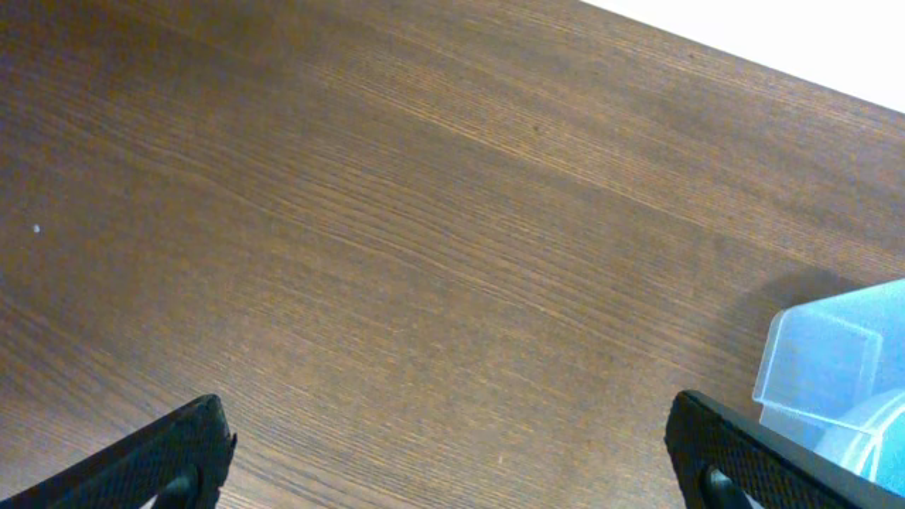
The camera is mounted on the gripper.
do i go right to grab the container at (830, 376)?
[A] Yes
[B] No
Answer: [A]
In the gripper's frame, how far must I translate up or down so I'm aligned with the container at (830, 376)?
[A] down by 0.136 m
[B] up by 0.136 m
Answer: [A]
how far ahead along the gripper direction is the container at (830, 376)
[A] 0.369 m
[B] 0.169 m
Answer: [B]
